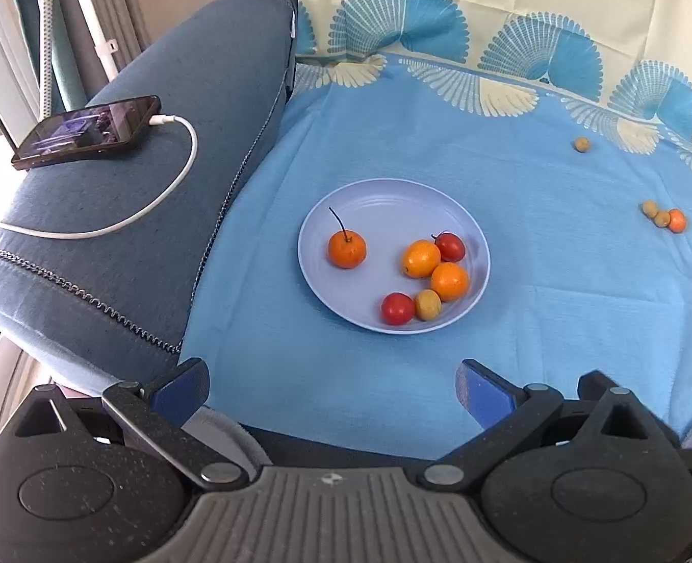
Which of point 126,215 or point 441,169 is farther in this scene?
point 441,169

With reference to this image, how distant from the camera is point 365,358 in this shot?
0.327m

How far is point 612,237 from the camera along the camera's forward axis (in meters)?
0.409

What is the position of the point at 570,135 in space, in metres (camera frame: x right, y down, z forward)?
(0.378, -0.240, 0.519)

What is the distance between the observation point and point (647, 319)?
33.9 centimetres

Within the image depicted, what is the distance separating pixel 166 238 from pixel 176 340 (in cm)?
8.2

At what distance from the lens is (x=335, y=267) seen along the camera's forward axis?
0.374 m

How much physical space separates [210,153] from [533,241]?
36.6 centimetres

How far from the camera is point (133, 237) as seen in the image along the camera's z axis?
9.74 inches

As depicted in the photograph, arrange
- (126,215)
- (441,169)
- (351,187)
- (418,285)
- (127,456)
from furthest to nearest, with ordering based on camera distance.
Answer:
1. (441,169)
2. (351,187)
3. (418,285)
4. (126,215)
5. (127,456)

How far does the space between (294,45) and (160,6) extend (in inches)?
19.14

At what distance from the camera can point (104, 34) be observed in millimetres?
513

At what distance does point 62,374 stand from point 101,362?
11.9 cm

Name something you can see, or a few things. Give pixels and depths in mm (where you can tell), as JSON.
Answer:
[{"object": "white cable", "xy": [162, 195]}, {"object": "plate", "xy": [326, 216], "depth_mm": 397}, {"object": "blue cloth", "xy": [524, 185], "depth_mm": 455}, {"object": "phone", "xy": [88, 131], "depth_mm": 256}]

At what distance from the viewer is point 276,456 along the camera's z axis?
28.7 cm

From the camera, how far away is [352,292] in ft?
1.185

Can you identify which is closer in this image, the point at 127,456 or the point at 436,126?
the point at 127,456

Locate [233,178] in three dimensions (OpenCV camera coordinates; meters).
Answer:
(-0.122, -0.112, 0.391)
